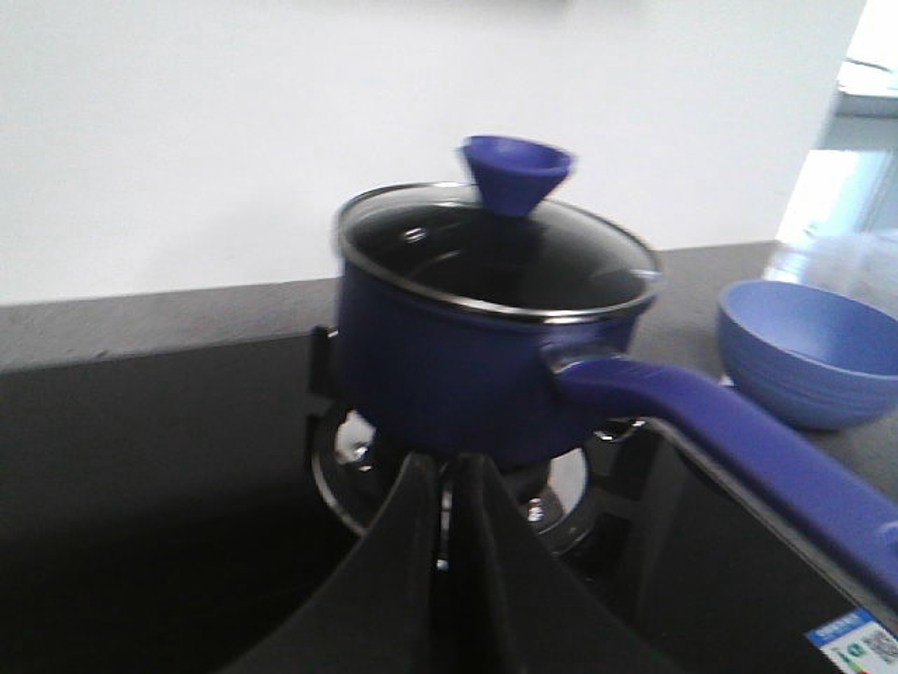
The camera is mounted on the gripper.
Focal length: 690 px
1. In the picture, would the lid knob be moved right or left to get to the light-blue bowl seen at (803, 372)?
right
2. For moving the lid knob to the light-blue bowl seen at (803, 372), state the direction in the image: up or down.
down
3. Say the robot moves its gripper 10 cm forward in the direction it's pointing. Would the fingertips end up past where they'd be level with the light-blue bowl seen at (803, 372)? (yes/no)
no
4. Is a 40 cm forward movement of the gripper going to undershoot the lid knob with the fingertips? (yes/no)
no
